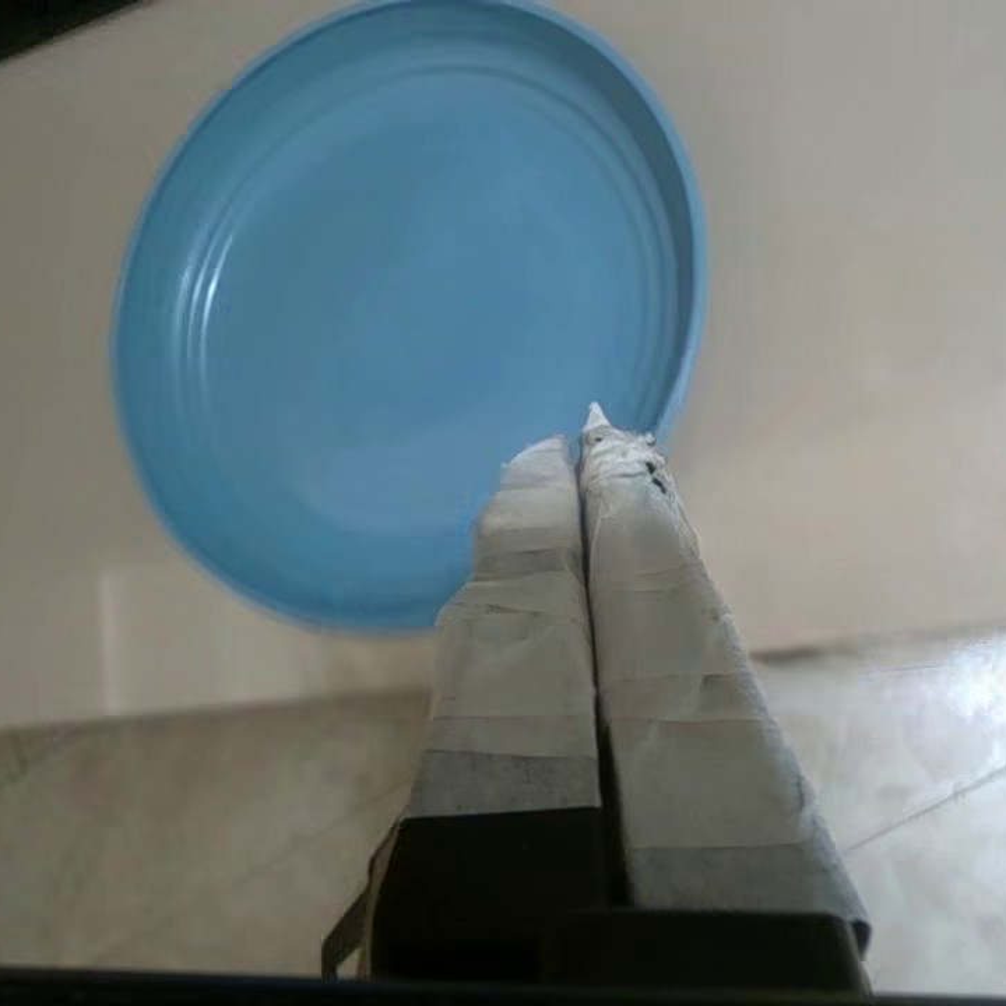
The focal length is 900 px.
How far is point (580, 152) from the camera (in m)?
0.28
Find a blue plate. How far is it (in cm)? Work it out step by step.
Location: (417, 267)
Endpoints: (151, 499), (648, 93)
Apparent size = sqrt((648 - 151)^2 + (499 - 93)^2) = 642 px
Actual size: about 19.7 cm
Distance from the camera = focal length * actual size / apparent size = 900 * 19.7 / 642 = 27.6 cm
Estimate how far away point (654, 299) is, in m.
0.26
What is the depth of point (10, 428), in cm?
34.7
